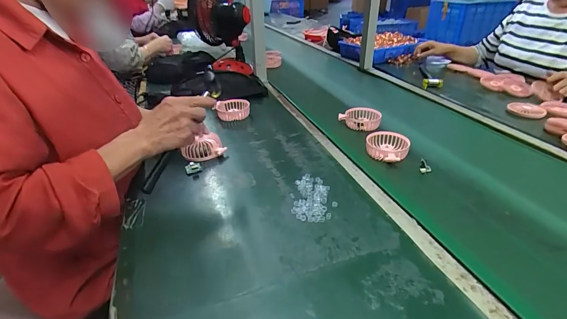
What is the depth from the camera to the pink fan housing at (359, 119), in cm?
82.0
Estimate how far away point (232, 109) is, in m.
0.856
